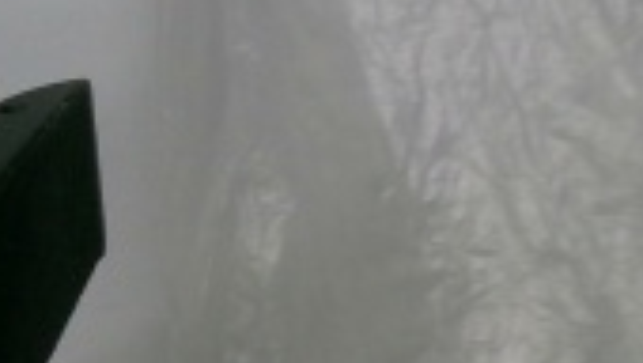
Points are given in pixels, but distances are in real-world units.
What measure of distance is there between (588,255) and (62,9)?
0.11 meters

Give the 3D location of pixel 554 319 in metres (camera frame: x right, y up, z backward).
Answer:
(0.038, -0.022, -0.139)

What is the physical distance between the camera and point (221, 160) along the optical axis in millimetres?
151

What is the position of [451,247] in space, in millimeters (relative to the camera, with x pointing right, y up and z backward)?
(23, -11, -144)

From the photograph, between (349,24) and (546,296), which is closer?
(546,296)

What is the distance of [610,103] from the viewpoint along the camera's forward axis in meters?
0.16

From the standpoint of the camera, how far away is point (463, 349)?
137 millimetres

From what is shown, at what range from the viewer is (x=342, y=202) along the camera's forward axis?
148 millimetres

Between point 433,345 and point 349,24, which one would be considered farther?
point 349,24

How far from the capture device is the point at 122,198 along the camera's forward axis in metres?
0.15

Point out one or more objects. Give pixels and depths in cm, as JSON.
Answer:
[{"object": "plastic bag", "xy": [508, 96], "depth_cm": 15.6}]

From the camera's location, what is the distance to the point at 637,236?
14.5cm

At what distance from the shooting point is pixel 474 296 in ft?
0.46

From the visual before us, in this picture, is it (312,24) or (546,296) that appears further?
(312,24)

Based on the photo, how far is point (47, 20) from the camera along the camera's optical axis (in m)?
0.16

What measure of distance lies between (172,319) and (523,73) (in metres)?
0.08

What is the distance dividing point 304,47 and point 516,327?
0.07 metres

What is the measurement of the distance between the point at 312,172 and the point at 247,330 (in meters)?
0.03
